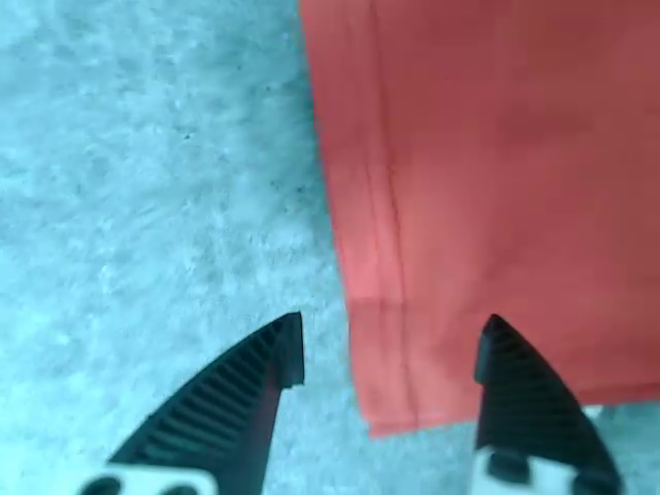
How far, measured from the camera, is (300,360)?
126 mm

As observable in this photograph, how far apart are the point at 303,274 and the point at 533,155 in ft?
0.269

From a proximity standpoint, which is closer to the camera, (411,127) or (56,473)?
(411,127)

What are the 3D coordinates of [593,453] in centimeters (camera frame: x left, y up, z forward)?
(-4.5, -3.5, 7.9)

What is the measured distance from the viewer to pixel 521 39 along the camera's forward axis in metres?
0.131

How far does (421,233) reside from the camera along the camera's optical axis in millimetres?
153

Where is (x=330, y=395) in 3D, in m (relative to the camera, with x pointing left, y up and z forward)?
(-0.001, -0.056, 0.178)

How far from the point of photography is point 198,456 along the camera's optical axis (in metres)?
0.083

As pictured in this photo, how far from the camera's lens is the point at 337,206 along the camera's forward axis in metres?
0.149

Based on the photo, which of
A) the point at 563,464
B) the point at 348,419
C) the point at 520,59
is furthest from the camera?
the point at 348,419

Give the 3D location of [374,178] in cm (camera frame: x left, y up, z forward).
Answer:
(-1.5, 2.2, 14.5)

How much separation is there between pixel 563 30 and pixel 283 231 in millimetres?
100

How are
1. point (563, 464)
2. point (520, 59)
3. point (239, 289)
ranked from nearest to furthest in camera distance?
1. point (563, 464)
2. point (520, 59)
3. point (239, 289)

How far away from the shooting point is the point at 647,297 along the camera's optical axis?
163 millimetres

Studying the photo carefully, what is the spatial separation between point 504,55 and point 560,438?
0.335ft

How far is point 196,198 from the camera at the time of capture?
147mm

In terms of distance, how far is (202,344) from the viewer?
16.8 centimetres

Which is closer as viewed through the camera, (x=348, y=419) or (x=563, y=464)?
(x=563, y=464)

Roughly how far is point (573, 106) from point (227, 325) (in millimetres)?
131

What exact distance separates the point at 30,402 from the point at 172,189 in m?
0.105

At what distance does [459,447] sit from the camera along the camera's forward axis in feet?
0.622

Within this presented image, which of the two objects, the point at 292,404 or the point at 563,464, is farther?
the point at 292,404

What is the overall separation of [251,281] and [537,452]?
0.103 metres
